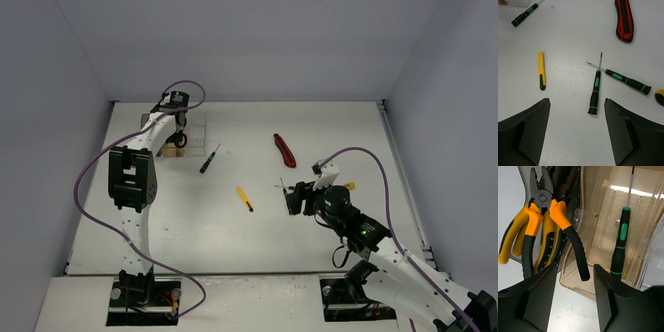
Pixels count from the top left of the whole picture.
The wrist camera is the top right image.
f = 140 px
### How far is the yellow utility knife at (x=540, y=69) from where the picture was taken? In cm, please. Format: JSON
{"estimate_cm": 33.3}

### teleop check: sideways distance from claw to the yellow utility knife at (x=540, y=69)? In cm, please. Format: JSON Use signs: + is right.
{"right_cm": -8.7}

